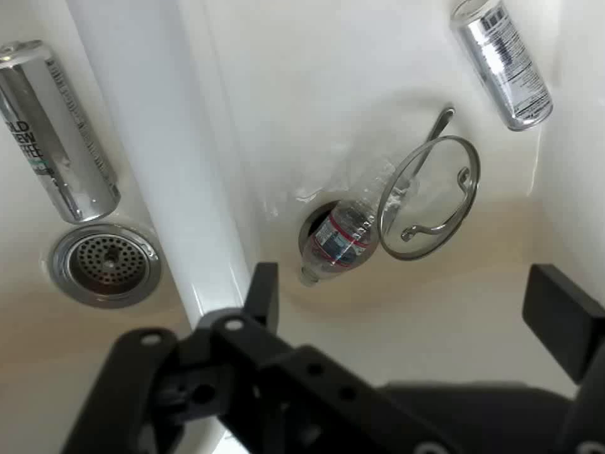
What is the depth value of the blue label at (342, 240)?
0.498 meters
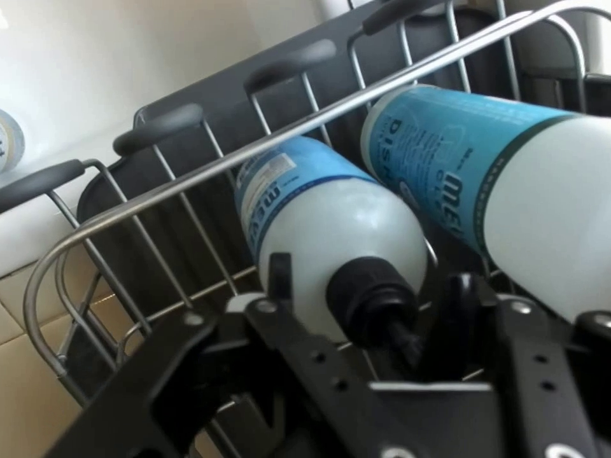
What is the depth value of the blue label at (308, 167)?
0.197 meters
